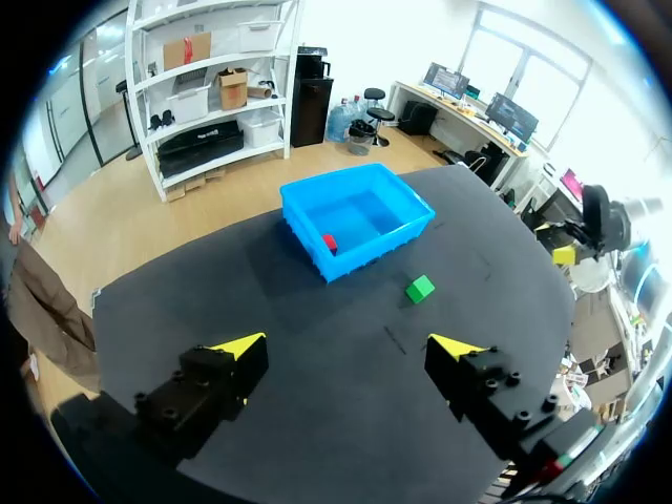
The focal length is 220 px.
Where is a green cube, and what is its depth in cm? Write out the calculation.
Pixel: (421, 288)
Edge pixels: (409, 297), (429, 280)
Apparent span = sqrt((429 - 409)^2 + (297 - 280)^2) = 26 px
True span ≈ 4.2 cm
Distance from the camera = focal length * true span / apparent span = 220 * 4.2 / 26 = 35.5 cm
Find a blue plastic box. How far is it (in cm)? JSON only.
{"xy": [362, 205], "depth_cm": 44.6}
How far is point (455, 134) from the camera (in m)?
2.36
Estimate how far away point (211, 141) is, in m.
1.26
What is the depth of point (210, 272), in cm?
30.5
